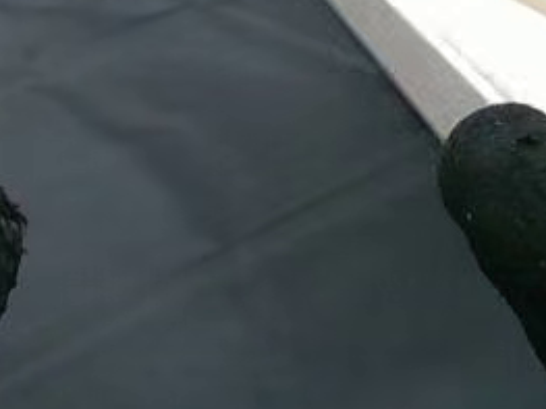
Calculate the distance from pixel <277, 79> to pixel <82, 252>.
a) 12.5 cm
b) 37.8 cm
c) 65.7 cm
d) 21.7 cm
a

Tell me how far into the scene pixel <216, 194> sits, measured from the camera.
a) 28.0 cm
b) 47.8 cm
a

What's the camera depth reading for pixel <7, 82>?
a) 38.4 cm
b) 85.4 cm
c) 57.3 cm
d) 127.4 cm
a

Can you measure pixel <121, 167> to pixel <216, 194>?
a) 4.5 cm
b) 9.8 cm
a

